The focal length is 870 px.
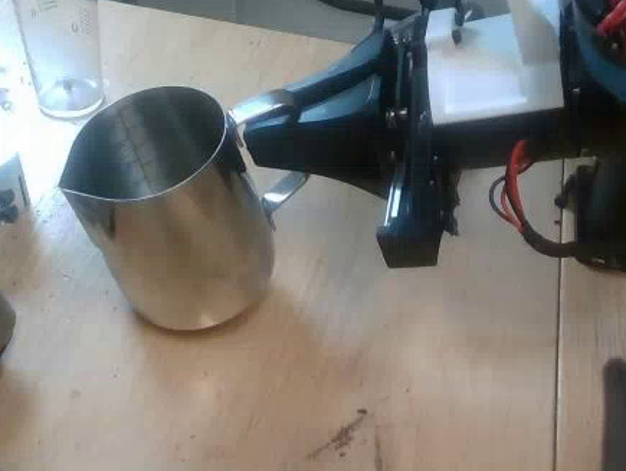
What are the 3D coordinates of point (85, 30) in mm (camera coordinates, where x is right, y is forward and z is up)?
(-132, 501, 119)

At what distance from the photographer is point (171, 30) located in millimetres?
608

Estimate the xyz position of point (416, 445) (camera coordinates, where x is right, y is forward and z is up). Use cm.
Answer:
(4.5, 38.9, -9.3)

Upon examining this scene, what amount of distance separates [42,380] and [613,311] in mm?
283

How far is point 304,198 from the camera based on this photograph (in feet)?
1.63

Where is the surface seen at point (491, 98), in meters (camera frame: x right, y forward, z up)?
(0.068, 0.338, 0.052)

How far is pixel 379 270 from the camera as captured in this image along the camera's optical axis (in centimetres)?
46.2

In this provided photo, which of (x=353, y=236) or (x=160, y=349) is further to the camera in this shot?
(x=353, y=236)

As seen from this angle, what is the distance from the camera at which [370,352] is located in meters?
0.42

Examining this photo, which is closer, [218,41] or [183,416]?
[183,416]

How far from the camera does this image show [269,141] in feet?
1.26

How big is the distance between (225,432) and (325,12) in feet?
3.46

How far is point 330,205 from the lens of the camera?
1.621ft

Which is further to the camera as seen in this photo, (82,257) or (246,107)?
(82,257)

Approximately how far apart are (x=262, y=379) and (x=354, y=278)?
0.266 feet

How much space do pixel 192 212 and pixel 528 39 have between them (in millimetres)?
147

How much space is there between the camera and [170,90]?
392mm

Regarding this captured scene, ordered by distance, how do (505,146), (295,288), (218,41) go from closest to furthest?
(505,146)
(295,288)
(218,41)

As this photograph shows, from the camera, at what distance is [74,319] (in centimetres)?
42.2

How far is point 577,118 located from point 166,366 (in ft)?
0.69

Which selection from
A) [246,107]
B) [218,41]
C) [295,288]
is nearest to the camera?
[246,107]

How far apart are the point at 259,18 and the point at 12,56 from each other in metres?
0.81

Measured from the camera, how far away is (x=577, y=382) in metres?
0.42
